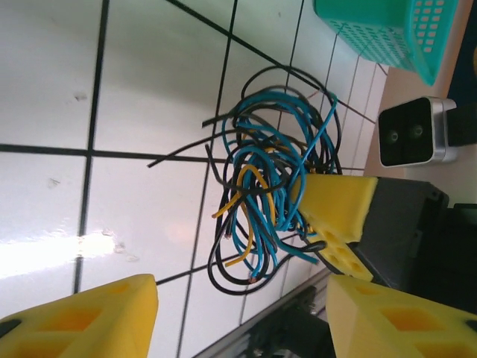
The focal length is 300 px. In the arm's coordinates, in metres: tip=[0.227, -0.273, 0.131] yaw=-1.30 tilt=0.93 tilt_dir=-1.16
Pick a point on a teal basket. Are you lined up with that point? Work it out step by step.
Teal basket: pixel (395, 37)
Where the gripper would land if it went straight down: (67, 197)
Gap right in the picture ≈ 0.289 m
Gap up in the picture ≈ 0.098 m
Picture right, in the arm's axes = (cos(yaw), sin(yaw)) = (cos(-1.30), sin(-1.30)) = (0.267, -0.964)
Picture up, in the arm's axes = (-sin(yaw), cos(yaw)) = (0.964, 0.267)
Move = gap right · picture right + gap up · picture up = 0.289 · (0.267, -0.964) + 0.098 · (0.964, 0.267) = (0.172, -0.252) m
New position = tip + move = (0.227, -0.273) + (0.172, -0.252) = (0.399, -0.525) m
Distance to move = √(0.172² + (-0.252)²) = 0.305 m
Lined up (within 0.02 m)? 0.305 ≥ 0.02, so no
